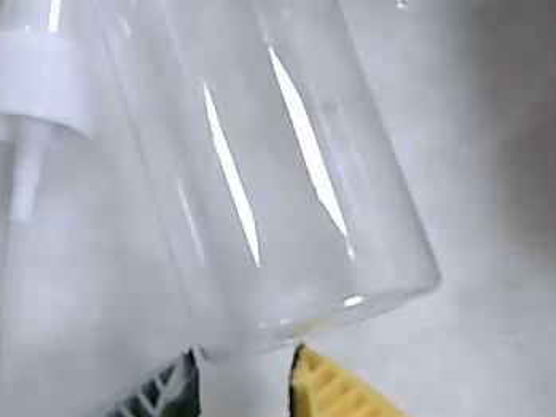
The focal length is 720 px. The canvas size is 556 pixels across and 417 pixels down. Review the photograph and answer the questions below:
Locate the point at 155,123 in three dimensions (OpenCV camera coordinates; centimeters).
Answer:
(-2.7, -1.9, 15.8)

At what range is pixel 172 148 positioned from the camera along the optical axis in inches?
6.17

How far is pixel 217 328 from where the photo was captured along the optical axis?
14.9 centimetres

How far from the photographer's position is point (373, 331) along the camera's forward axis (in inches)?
5.98

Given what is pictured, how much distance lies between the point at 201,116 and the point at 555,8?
0.273ft

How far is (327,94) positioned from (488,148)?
1.47 inches

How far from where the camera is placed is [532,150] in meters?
0.161

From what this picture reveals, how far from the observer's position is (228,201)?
0.503ft

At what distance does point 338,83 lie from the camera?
161 mm

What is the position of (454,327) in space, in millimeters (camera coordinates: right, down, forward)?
(37, 25, 151)

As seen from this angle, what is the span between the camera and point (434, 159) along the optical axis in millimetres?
160

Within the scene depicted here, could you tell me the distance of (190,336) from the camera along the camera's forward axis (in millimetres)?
149

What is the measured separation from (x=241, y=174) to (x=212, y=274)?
0.074ft

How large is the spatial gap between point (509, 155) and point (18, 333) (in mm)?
112
